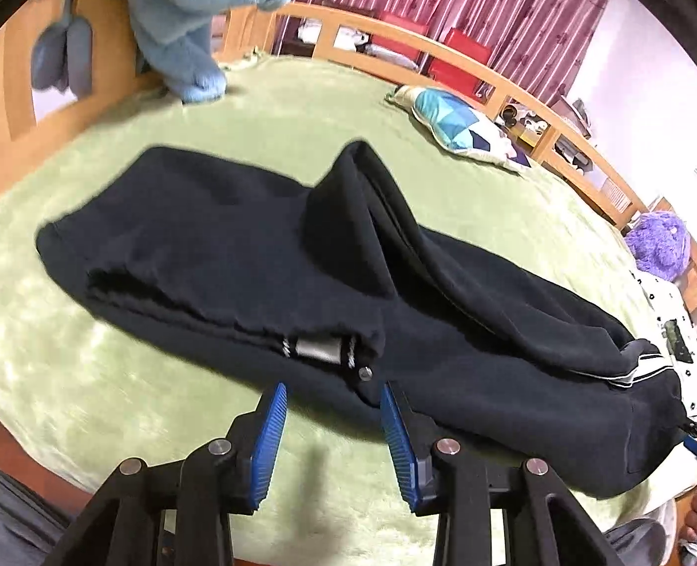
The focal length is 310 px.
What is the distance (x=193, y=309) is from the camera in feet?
0.56

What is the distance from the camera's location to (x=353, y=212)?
0.640 feet

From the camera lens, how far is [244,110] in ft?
1.56

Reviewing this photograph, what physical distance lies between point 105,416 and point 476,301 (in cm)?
27.8

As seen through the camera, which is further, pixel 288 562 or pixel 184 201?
pixel 184 201

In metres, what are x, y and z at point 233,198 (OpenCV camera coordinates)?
(-0.103, -0.079, 0.258)

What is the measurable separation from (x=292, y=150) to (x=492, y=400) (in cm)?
39.2

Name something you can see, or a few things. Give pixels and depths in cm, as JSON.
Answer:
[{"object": "green bed", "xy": [90, 373], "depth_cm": 13.7}]

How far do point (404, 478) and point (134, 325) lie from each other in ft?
0.61

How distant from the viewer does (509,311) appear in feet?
0.87

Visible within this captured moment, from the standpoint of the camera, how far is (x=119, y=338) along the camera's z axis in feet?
0.53

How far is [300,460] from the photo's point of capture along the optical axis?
0.520 ft

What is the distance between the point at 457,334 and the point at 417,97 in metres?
0.71

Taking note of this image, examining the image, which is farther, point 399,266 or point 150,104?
point 150,104

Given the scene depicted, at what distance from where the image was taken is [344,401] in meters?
0.17

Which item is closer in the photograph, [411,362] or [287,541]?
[287,541]

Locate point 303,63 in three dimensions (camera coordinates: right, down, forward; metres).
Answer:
(-0.142, -0.763, 0.842)

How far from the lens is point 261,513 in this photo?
0.423ft
